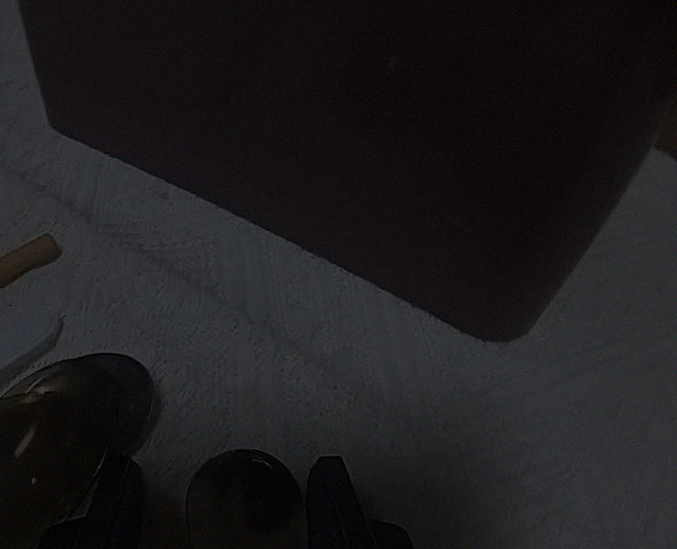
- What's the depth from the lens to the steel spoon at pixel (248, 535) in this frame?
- The depth at the steel spoon at pixel (248, 535) is 0.105 m.
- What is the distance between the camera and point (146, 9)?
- The photo places point (146, 9) at a depth of 0.129 m.
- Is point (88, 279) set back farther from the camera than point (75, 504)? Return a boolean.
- true
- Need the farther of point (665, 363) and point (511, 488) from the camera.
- From the camera's viewpoint, the farther of point (665, 363) and point (511, 488) is point (665, 363).
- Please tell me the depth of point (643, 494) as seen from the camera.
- From the viewpoint of this photo, point (643, 494) is 0.129 m away.
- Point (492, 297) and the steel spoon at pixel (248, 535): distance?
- The vector from point (492, 297) to the steel spoon at pixel (248, 535) has a length of 0.079 m.
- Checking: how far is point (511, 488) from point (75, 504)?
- The distance separating point (511, 488) and point (75, 504) is roughly 0.094 m.
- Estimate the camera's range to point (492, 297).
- From where the picture was taken, point (492, 297) is about 0.143 m away.
